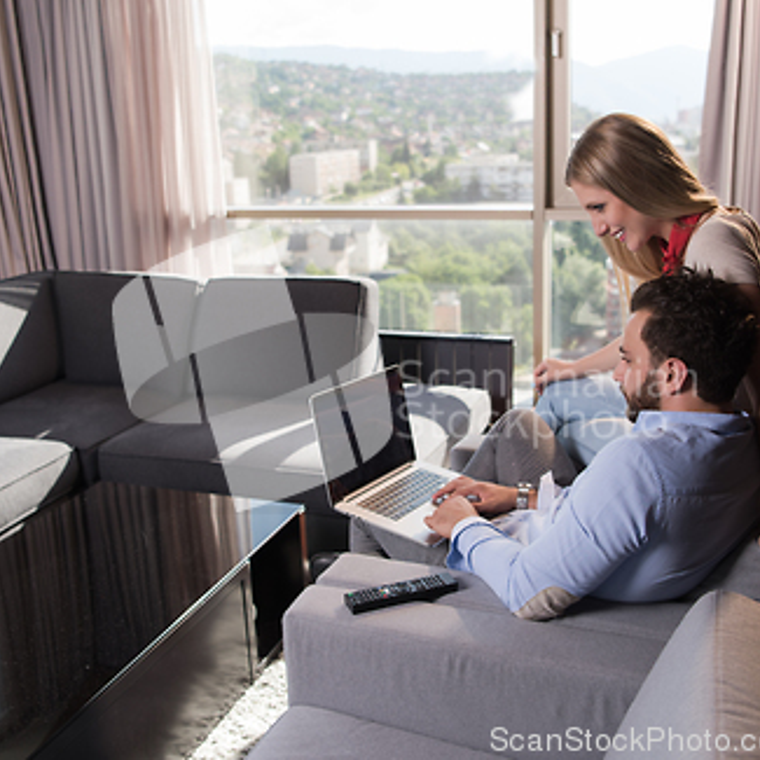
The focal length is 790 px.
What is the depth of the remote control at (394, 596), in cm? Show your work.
Opposite edges: (345, 605), (458, 581)
Physical span parallel to the image plane ~ 18.8 cm
Apparent span = sqrt((458 - 345)**2 + (605 - 581)**2) = 116 px
Depth = focal length * physical span / apparent span = 790 * 18.8 / 116 = 128.0 cm
